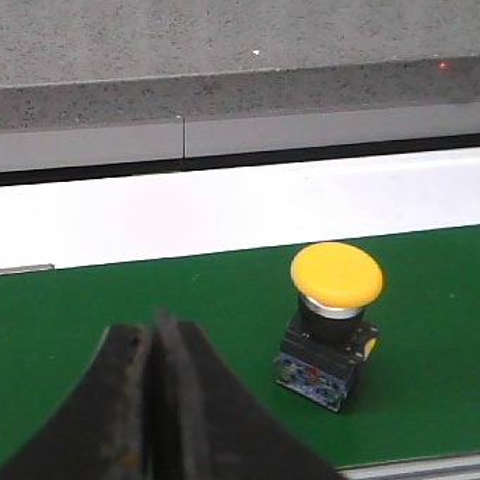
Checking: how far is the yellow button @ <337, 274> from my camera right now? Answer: 29.6 cm.
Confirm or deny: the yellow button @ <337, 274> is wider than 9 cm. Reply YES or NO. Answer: NO.
